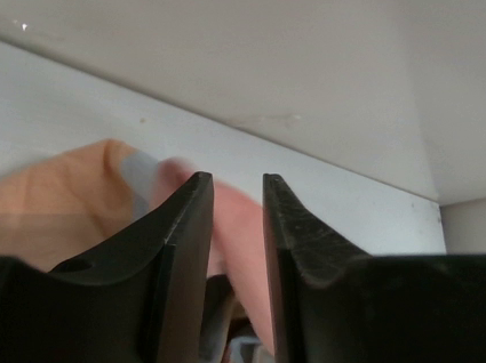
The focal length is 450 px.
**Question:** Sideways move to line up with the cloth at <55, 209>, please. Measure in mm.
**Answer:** left 129

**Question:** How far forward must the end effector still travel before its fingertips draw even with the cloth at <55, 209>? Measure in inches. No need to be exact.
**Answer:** 3

